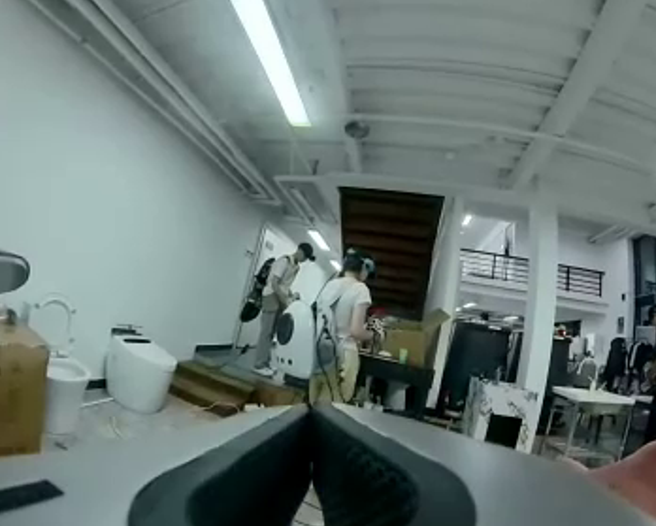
Query: Depth reading at the point at (393,270)? [centimeters]
Result: 429 cm
Query: How far off is the point at (210,193) from whoever took this picture? [centimeters]
Result: 315 cm
Query: How far do you reckon the point at (421,374) is from the point at (210,193)? [centimeters]
Result: 293 cm
Query: Compute the depth of the point at (425,264) in camera coordinates. [centimeters]
Result: 414 cm
Query: Give me the depth of the point at (400,159). [centimeters]
Result: 302 cm
